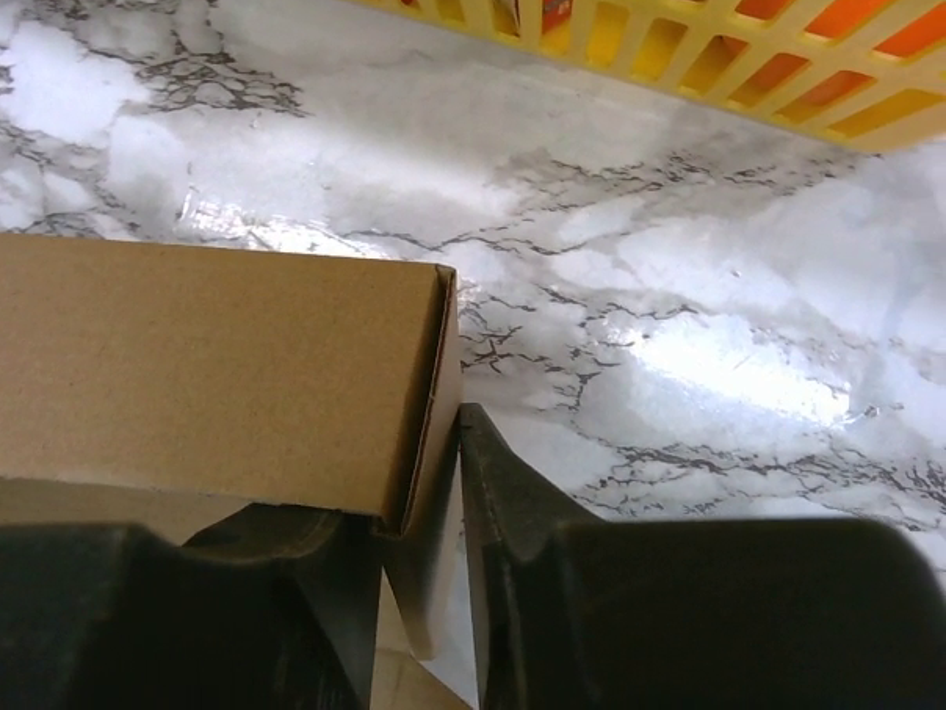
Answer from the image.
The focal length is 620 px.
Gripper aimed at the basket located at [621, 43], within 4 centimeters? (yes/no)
No

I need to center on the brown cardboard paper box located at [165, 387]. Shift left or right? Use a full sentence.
With respect to the fingers, the brown cardboard paper box located at [165, 387] is located on the left.

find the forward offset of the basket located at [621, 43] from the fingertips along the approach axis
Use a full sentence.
The axial distance from the jaws to the basket located at [621, 43] is 86 millimeters.

